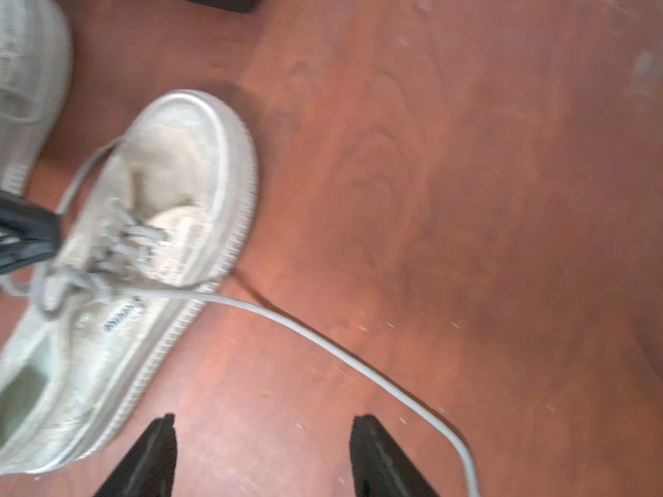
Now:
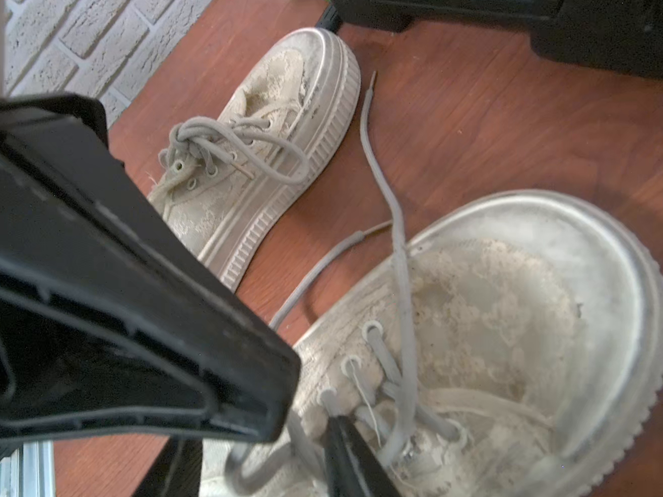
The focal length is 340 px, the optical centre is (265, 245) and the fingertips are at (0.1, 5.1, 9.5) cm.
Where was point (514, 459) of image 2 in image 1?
[193, 233]
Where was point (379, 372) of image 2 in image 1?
[121, 223]
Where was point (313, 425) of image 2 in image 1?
[87, 267]
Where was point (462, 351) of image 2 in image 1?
[165, 193]
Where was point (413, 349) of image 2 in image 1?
[137, 202]
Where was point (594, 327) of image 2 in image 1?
[208, 154]
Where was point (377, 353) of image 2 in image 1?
[118, 215]
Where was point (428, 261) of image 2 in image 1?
[135, 149]
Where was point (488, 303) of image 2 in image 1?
[170, 161]
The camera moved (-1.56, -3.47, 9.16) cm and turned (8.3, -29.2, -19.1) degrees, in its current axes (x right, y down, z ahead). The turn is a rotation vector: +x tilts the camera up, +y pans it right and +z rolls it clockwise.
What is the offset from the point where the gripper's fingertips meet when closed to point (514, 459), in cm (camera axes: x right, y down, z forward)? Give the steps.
Same point in image 1: (193, 233)
Lens distortion: small, but non-square pixels can throw off triangulation
Depth by eye: about 10.1 cm
Right of the camera: about 7.4 cm
Down from the camera: about 6.0 cm
Offset = (right, down, depth) - fingertips = (7.4, 6.0, 10.1) - (0.1, 5.1, 9.5) = (7.3, 0.9, 0.6) cm
Between the fingers? no
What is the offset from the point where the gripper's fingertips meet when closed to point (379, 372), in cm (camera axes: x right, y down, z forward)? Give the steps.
Same point in image 1: (121, 223)
Lens distortion: small, but non-square pixels can throw off triangulation
Depth by eye: about 12.6 cm
Right of the camera: about 4.2 cm
Down from the camera: about 4.4 cm
Offset = (right, down, depth) - fingertips = (4.2, 4.4, 12.6) - (0.1, 5.1, 9.5) = (4.1, -0.7, 3.1) cm
Between the fingers? no
